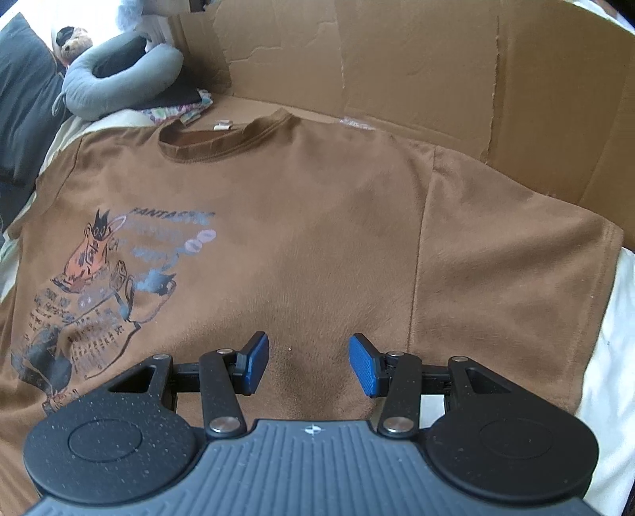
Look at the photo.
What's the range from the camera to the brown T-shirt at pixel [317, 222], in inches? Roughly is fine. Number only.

9

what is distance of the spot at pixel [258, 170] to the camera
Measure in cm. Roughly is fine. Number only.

30

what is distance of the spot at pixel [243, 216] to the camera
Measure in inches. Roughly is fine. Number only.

10

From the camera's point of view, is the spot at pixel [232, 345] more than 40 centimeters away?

no

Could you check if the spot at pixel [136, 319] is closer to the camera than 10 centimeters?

no

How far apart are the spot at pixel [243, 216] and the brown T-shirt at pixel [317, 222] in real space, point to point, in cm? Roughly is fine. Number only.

7

